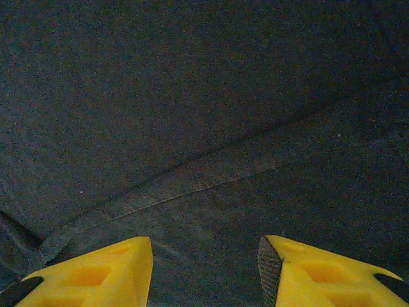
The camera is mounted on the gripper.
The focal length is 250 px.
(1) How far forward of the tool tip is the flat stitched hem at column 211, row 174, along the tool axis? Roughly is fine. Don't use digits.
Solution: nine centimetres
